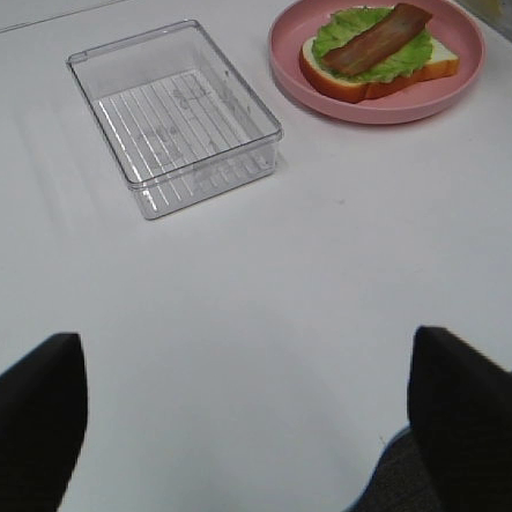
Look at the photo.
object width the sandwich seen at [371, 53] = 13 cm.
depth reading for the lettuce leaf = 59 cm.
